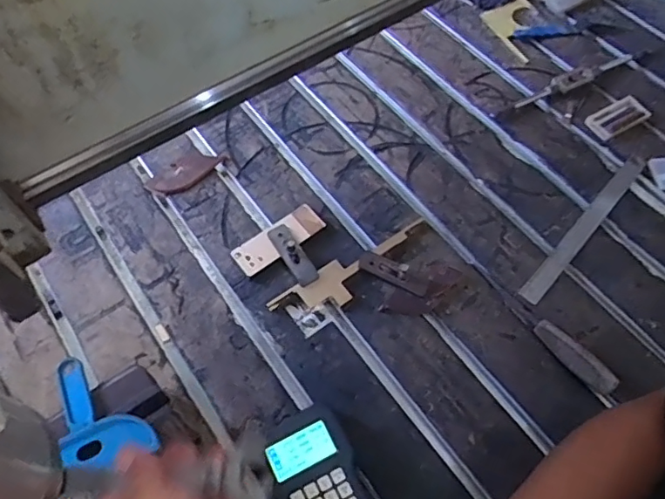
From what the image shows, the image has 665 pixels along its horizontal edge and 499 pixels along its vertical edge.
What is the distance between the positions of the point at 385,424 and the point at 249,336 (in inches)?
8.02

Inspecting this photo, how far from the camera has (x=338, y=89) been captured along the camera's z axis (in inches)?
35.67

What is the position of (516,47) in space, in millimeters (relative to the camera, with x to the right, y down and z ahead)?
(328, -360, 957)

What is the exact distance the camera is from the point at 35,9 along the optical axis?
329mm

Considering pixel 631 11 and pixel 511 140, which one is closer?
pixel 511 140

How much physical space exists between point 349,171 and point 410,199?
104 mm

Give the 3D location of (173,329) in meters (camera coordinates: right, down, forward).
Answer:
(-0.207, 0.104, 0.700)

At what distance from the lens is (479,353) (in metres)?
0.680

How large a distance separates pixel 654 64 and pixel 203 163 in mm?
793

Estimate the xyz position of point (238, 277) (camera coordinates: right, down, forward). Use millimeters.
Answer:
(-129, 39, 734)

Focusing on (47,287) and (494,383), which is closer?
(494,383)

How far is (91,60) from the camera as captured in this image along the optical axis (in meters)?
0.375

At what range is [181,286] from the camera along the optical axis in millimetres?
729

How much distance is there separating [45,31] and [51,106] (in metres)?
0.057

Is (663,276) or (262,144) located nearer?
(663,276)

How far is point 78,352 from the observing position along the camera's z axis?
0.686m

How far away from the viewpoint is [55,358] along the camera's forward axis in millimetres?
687

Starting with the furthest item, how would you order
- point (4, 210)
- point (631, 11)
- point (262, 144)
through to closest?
point (631, 11) > point (262, 144) > point (4, 210)

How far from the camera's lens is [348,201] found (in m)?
0.801

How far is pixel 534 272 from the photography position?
2.408ft

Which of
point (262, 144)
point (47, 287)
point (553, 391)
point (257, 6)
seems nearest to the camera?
point (257, 6)

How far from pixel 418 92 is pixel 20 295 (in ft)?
2.296

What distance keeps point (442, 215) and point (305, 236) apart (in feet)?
0.663
